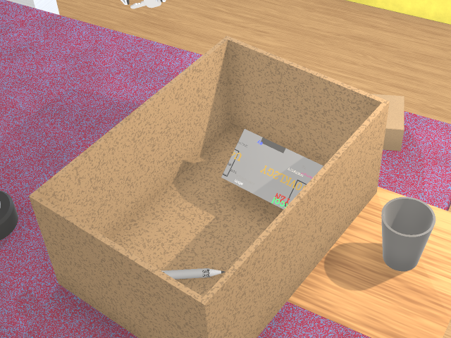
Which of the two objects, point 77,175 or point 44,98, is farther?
point 44,98

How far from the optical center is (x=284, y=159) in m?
1.010

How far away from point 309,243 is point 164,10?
7.283 ft

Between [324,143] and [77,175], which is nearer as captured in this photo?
[77,175]

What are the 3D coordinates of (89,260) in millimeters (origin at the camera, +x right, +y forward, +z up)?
(-158, 876, -107)

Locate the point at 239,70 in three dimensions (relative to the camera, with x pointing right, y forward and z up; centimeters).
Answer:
(2.0, 109.7, 14.3)

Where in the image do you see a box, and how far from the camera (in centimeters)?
(268, 170), 101.7 centimeters

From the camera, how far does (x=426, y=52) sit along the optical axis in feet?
8.963

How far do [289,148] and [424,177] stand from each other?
202mm

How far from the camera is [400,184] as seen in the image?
1091 mm

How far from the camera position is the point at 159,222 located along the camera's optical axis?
1.056 m

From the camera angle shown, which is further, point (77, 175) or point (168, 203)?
point (168, 203)

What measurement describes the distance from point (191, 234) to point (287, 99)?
0.768ft

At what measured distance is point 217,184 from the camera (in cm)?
110.3

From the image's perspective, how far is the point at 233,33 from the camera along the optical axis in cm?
287.1

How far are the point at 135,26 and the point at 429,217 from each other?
7.104ft

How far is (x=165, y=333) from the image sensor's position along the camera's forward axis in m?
0.864

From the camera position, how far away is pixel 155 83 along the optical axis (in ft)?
4.203
